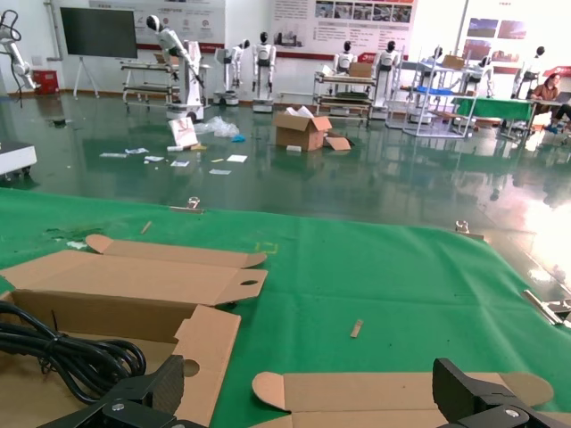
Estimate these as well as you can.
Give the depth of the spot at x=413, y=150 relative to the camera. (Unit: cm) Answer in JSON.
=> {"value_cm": 432.3}
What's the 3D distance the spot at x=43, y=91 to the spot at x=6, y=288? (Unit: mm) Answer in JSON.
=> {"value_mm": 6798}
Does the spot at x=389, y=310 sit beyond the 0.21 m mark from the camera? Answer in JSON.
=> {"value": true}
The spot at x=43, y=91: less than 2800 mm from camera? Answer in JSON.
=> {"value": false}
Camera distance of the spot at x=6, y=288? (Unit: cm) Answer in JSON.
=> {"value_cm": 44.8}
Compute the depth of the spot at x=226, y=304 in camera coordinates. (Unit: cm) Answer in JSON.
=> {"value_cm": 46.8}
